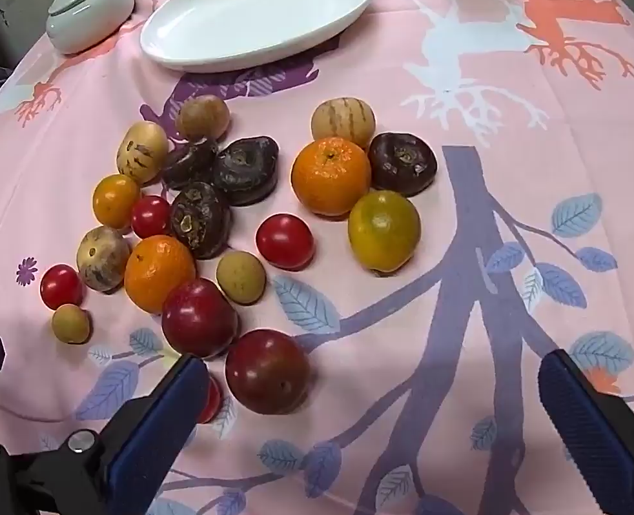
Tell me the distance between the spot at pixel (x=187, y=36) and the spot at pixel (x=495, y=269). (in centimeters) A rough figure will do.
Approx. 39cm.
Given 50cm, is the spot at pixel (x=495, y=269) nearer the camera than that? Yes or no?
Yes.
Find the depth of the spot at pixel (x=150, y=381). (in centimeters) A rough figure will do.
Approx. 21cm.
